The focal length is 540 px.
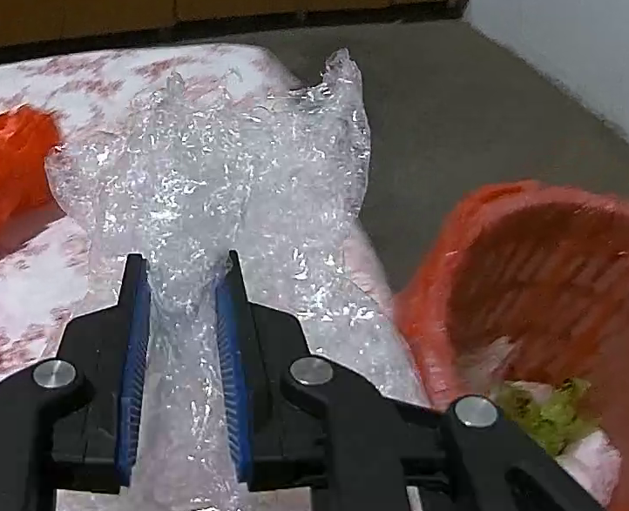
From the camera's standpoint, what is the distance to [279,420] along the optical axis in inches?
3.06

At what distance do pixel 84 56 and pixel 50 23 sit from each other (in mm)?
1230

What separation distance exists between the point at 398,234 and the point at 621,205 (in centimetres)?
71.4

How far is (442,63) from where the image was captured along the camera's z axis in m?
1.670

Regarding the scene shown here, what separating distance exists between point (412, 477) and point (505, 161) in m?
1.341

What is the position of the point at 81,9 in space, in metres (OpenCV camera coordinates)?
(-0.707, -0.755, 1.419)

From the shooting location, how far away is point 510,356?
1.418 ft

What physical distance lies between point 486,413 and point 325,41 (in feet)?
5.862

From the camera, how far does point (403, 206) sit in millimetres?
1150

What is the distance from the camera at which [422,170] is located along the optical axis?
1250mm

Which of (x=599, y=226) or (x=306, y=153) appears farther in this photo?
(x=599, y=226)

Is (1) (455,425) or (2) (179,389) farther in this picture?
(2) (179,389)

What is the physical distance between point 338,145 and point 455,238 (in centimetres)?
18.0

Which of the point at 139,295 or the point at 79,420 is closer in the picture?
the point at 79,420

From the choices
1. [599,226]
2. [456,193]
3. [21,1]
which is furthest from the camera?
[21,1]

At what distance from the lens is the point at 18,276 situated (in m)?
0.272

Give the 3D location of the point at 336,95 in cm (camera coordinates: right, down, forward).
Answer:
(0.8, -4.8, 15.9)

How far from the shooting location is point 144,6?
1.496 metres

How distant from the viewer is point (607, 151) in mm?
1377

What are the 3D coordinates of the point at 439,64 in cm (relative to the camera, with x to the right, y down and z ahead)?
(43.3, -59.9, 166.9)

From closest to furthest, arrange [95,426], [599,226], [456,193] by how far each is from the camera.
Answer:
[95,426]
[599,226]
[456,193]

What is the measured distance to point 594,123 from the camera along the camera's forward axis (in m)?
1.486

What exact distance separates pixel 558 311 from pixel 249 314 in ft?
1.291
